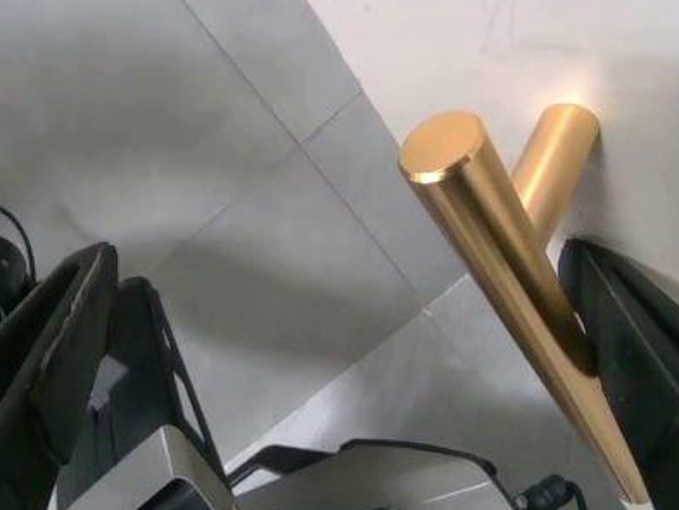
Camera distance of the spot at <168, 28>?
55.5 centimeters
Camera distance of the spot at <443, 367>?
88.3 centimeters
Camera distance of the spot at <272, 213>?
72.4 centimeters
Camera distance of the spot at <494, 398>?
82.5 centimeters
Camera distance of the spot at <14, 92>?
55.5 centimeters
